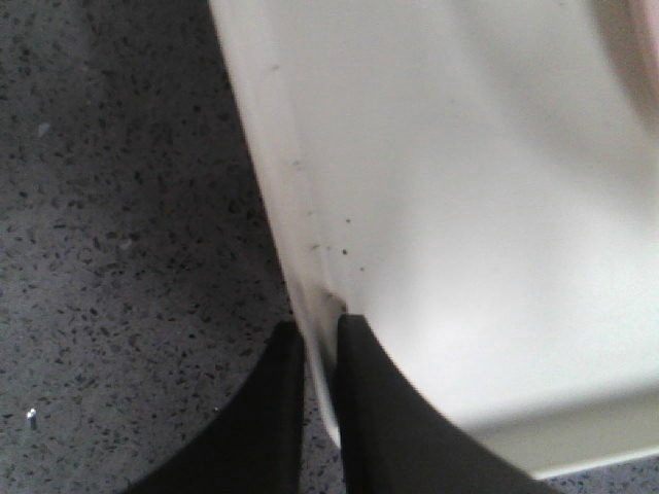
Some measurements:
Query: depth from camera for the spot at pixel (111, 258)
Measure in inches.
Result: Approximately 5.9 inches
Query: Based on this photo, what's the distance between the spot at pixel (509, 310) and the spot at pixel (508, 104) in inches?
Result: Approximately 2.4 inches
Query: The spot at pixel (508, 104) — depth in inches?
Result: Approximately 5.5 inches
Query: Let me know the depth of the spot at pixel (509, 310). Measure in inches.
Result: Approximately 6.0 inches
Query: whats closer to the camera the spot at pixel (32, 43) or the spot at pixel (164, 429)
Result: The spot at pixel (32, 43)
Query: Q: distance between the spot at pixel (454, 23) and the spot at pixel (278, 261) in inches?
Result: Approximately 3.2 inches
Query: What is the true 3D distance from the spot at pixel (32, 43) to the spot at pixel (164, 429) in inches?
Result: Approximately 4.7 inches
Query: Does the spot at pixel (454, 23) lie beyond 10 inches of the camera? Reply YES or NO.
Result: NO
